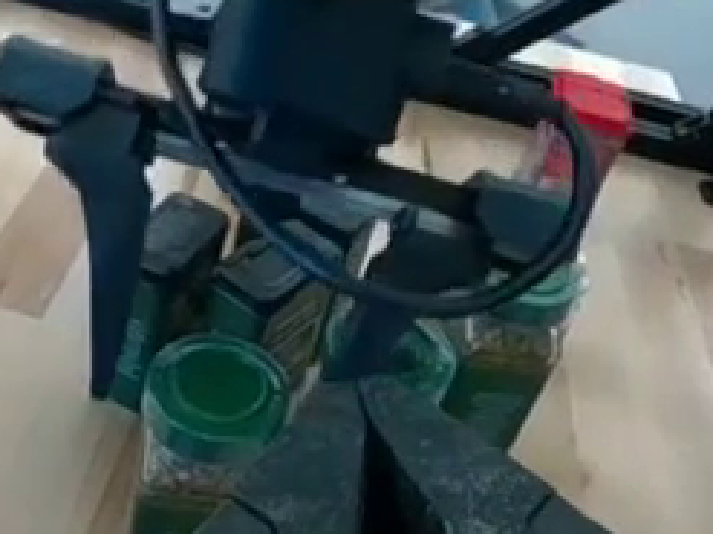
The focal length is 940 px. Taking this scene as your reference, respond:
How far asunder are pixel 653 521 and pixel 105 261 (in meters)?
0.290

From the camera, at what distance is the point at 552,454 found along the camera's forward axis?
0.458 metres

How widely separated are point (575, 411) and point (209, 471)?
25.5cm

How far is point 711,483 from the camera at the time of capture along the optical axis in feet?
1.543

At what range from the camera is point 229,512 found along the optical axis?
0.071 m

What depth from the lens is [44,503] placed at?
36.2 centimetres

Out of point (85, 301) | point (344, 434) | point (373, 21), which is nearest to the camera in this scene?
point (344, 434)

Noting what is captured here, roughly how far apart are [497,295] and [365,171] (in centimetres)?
5.7

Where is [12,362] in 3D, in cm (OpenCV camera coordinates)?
(-15.8, 4.4, 41.4)

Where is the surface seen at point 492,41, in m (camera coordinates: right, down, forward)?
(0.096, -0.164, 0.691)

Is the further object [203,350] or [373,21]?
[203,350]

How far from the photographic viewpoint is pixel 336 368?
11.71 inches

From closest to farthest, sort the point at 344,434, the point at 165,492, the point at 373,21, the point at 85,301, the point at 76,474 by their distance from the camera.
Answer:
the point at 344,434
the point at 373,21
the point at 165,492
the point at 76,474
the point at 85,301

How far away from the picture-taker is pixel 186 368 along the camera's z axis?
11.47 inches

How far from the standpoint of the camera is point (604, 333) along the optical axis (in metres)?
0.544

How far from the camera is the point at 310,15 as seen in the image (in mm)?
268

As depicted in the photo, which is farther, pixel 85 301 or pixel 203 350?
pixel 85 301

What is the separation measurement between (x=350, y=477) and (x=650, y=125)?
2.370 ft

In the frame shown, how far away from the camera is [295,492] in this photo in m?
0.075

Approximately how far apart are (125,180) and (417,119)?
44.5 cm

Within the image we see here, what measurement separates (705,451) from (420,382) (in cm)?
23.5

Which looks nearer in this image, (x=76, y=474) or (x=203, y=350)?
(x=203, y=350)

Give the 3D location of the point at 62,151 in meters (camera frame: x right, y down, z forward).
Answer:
(-0.086, -0.034, 0.266)
